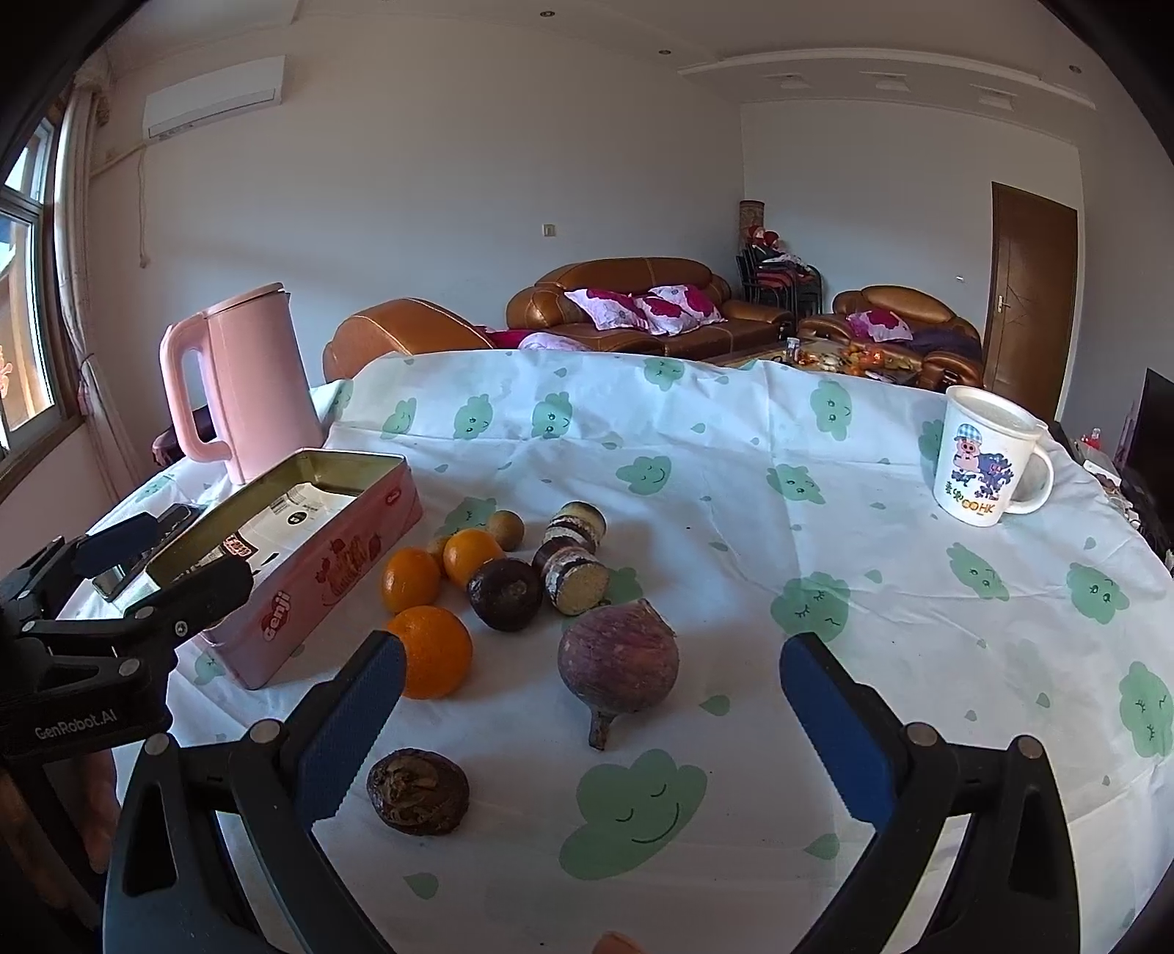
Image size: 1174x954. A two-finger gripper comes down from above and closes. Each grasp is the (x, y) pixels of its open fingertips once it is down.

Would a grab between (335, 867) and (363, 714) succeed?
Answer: No

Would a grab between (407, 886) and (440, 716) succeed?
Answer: Yes

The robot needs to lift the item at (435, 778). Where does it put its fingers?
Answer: [[369, 839], [475, 749]]

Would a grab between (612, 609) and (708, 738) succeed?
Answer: Yes

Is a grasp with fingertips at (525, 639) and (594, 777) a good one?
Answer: No

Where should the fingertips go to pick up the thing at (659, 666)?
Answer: [[539, 677], [701, 674]]

